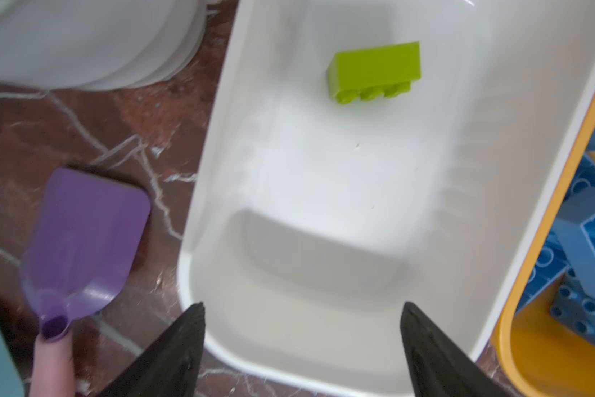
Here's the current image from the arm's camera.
Wedging a spacer between the purple toy shovel and the small green lego at 366,73, should it be placed just right or left of the purple toy shovel in the image?
A) left
B) right
B) right

Were the wrist camera rolled upside down about its lens axis, would the purple toy shovel show up to the left or right of the small green lego at 366,73?
A) left
B) right
B) right

Suppose the yellow tub at 551,363 gets flicked horizontally so it crosses the whole picture before leaving. Does it go left or right?
A) left
B) right
A) left

